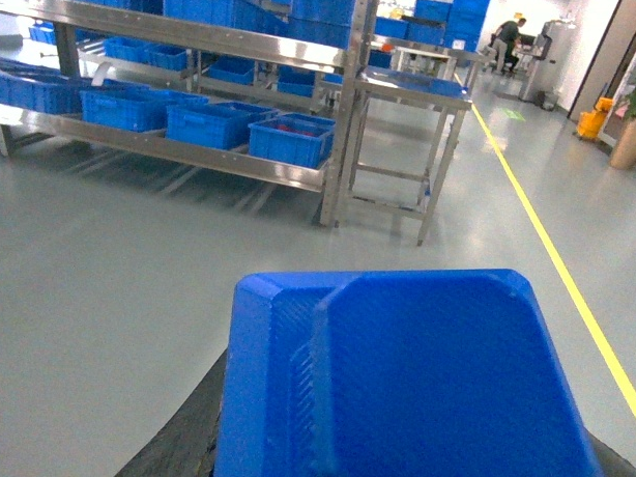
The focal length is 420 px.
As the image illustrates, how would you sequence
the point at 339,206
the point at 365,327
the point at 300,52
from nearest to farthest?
1. the point at 365,327
2. the point at 300,52
3. the point at 339,206

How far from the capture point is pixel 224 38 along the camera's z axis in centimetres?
180.3

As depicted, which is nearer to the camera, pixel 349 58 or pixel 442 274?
pixel 442 274

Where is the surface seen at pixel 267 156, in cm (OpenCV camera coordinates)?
(-24.2, -39.9, 204.9)

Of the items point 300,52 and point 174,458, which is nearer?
point 174,458

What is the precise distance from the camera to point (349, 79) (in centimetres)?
189.1

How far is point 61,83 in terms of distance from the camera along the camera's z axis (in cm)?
227.8

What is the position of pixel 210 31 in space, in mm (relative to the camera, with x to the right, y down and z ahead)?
(-454, -878, 1802)

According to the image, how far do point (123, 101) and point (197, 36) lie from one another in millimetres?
526

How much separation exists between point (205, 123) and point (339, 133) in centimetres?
65.7

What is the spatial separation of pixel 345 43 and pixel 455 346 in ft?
7.666

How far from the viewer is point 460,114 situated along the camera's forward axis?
189.1cm

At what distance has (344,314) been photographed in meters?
0.057

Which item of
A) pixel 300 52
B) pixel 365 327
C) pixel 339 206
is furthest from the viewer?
pixel 339 206

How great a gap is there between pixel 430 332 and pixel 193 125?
2215 millimetres

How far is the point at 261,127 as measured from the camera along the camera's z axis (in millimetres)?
1994

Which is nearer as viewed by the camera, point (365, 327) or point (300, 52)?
point (365, 327)

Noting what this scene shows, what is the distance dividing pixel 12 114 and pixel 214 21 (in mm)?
1231

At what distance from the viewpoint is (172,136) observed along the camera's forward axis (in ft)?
7.043

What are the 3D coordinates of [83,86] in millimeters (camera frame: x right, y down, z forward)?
(-1245, -808, 2265)

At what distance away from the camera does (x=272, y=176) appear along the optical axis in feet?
6.741

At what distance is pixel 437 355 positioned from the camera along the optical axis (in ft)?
0.194

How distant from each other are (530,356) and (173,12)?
2.173m
